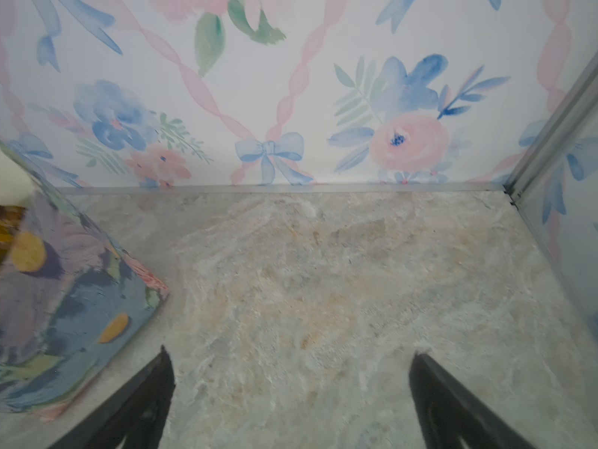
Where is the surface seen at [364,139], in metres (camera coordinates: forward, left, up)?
(0.491, -0.126, 0.154)

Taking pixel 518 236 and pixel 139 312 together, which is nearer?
pixel 139 312

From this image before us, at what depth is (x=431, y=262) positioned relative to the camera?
42.0 centimetres

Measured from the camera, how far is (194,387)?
13.10 inches

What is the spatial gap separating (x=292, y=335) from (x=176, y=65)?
17.62 inches

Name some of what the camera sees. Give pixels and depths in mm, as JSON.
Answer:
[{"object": "bag", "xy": [54, 295], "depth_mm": 212}]

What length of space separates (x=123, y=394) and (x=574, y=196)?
62.4 centimetres

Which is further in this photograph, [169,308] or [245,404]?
[169,308]

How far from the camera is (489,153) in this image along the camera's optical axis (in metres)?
0.493

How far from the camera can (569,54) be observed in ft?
1.226

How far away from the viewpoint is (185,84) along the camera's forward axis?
1.430 ft

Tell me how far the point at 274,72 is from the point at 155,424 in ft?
1.472

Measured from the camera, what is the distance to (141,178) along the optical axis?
592mm

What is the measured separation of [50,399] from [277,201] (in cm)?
41.5

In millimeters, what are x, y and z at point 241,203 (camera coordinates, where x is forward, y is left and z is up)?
(533, 125, 42)

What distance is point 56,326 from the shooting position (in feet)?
0.730

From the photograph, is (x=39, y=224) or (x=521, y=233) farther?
(x=521, y=233)

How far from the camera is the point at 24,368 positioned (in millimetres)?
220
